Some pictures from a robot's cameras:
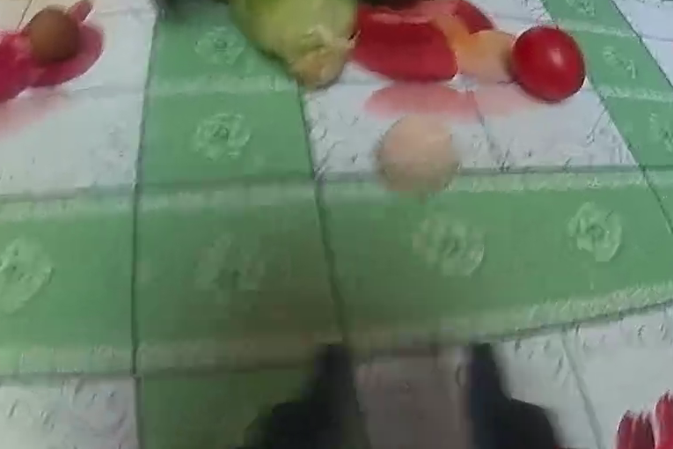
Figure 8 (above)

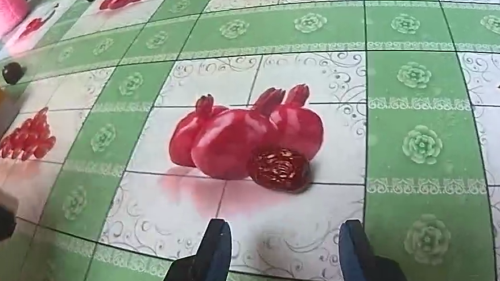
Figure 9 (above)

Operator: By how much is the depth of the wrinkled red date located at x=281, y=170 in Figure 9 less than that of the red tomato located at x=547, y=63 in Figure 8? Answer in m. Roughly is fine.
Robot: 0.04
